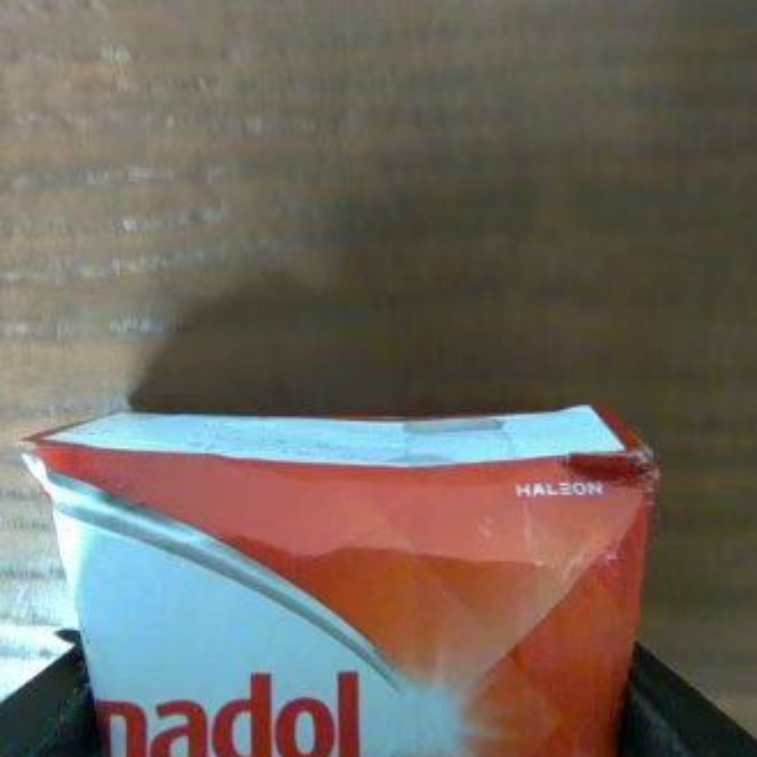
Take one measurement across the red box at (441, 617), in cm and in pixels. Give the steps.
Actual size: about 5.8 cm
Edge pixels: (79, 617), (636, 617)
Apparent size = 636 - 79 = 557 px
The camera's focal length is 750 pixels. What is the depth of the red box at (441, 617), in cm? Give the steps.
Distance = focal length * actual size / apparent size = 750 * 5.8 / 557 = 7.8 cm
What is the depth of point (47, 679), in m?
0.081
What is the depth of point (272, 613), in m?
0.076
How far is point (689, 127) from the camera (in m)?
0.104
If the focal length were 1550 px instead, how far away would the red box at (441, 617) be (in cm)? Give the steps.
Distance = focal length * actual size / apparent size = 1550 * 5.8 / 557 = 16.1 cm
